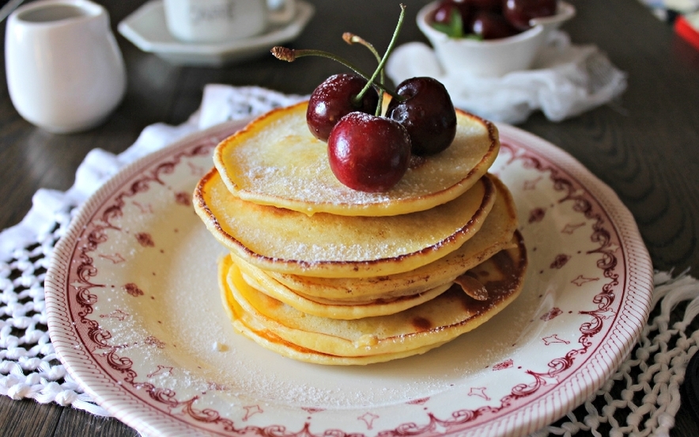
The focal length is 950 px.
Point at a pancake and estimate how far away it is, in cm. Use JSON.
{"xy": [375, 330], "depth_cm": 31.5}
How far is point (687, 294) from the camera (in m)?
0.337
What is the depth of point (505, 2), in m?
0.495
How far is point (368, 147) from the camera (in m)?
0.299
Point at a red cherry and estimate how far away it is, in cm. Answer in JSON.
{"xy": [368, 152], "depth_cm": 29.9}
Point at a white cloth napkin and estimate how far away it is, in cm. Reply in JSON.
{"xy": [528, 88], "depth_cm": 48.3}
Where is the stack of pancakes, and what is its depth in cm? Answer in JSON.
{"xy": [360, 243], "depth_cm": 30.9}
